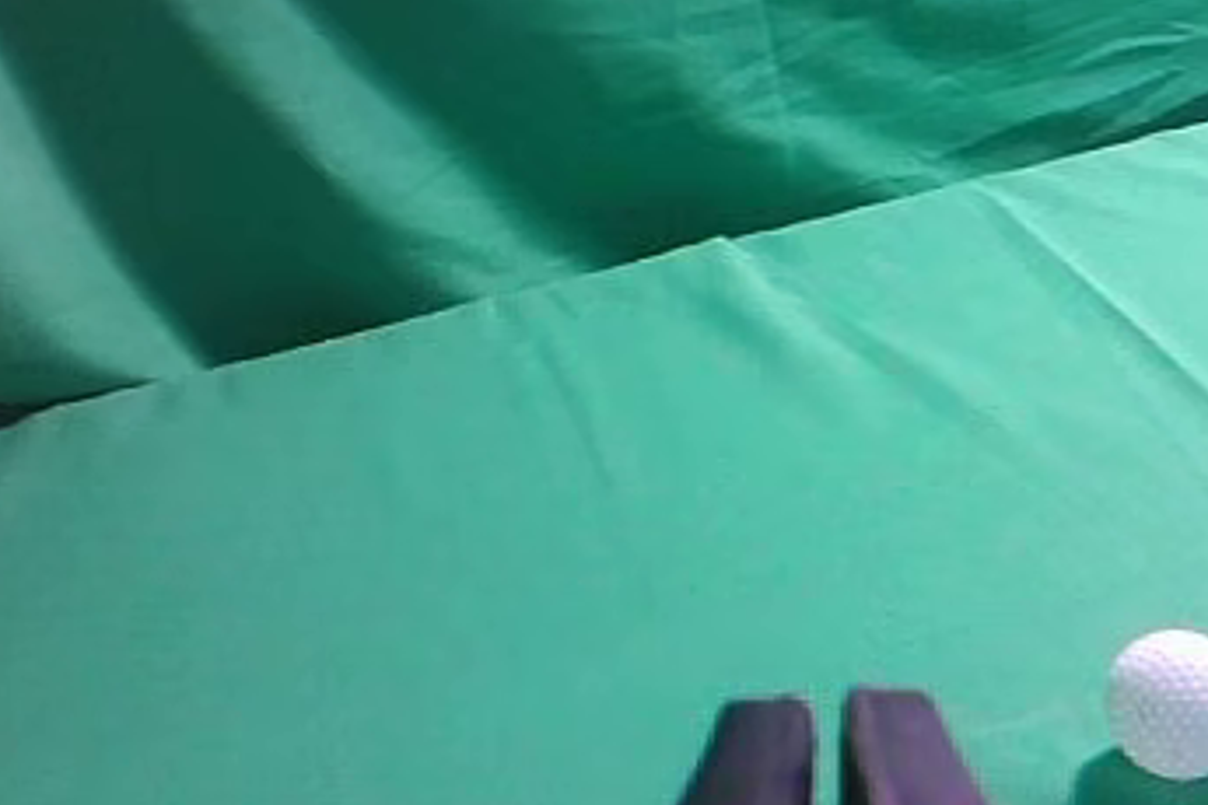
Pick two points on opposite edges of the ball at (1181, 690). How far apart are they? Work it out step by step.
Physical span ≈ 3.9 cm
Edges: (1181, 631), (1181, 778)
Apparent span = 778 - 631 = 147 px
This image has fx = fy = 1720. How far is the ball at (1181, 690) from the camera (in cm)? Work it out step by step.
Depth = focal length × physical span / apparent span = 1720 × 3.9 / 147 = 45.6 cm
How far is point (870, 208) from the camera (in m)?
0.83
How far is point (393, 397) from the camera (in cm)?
72.2
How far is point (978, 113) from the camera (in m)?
0.86
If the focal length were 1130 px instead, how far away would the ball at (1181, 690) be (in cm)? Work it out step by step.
Depth = focal length × physical span / apparent span = 1130 × 3.9 / 147 = 30.0 cm
